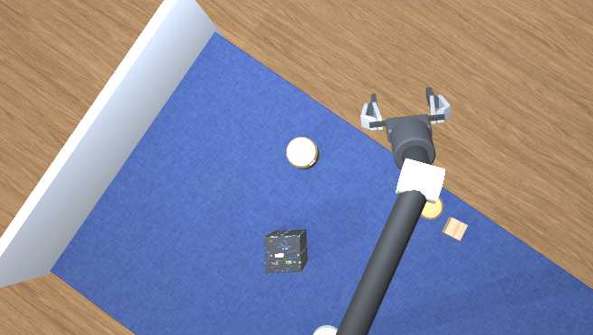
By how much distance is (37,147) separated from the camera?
2.346 metres

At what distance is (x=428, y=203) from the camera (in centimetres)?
131.6

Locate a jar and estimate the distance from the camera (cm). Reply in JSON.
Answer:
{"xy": [302, 153], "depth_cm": 136.2}

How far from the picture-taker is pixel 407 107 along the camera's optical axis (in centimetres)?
224.5

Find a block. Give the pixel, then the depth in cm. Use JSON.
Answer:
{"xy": [454, 228], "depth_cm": 140.4}

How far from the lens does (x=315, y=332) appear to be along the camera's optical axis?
1426mm

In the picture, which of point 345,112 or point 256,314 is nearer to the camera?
point 256,314

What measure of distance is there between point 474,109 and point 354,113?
412mm

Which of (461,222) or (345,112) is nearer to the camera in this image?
(461,222)

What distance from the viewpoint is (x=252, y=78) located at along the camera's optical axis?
149.1 centimetres

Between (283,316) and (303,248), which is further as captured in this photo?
(283,316)

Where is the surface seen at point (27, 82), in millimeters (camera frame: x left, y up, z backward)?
(983, 311, -2358)

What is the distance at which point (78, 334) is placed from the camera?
7.570 feet

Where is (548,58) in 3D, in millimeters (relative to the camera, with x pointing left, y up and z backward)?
(-864, 373, -2214)

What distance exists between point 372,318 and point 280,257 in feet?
1.213

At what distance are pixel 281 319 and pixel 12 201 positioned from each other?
135.0 cm

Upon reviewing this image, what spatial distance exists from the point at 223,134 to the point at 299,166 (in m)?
0.229

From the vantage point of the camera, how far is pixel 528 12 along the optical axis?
2225mm

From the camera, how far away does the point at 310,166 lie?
1.394m
